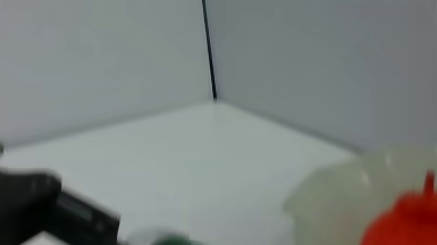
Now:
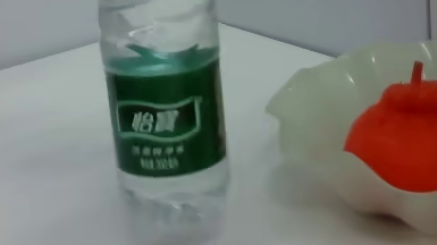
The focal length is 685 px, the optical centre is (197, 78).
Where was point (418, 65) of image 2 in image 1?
[430, 176]
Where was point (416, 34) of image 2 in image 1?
[430, 136]
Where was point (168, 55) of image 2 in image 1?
moved
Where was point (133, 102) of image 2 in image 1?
moved
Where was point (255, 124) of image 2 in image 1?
[272, 216]
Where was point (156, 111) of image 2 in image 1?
moved
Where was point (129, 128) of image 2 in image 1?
moved
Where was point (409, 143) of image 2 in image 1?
out of view
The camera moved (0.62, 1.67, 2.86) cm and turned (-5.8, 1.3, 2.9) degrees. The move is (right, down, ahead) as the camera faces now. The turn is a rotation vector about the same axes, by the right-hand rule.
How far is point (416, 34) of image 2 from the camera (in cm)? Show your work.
In image 1: (430, 136)
Lens distortion: small
With the camera's turn undone = (430, 136) rotated by (5.8, -1.3, -2.9) degrees = (413, 55)
Shift in y = 55 - 34 = 21 px
Pixels from centre = 55 - 78 = -23 px
Depth = (focal length * move down - pixels from centre * move ahead) / shift = (685 * 1.67 - (-23) * 2.86) / 21 = (1143.95 - (-65.78)) / 21 = 1209.73 / 21 = 57.6 cm
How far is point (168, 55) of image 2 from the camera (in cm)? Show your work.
In image 1: it moved, so can't triangulate
Estimated depth ≈ 34.8 cm
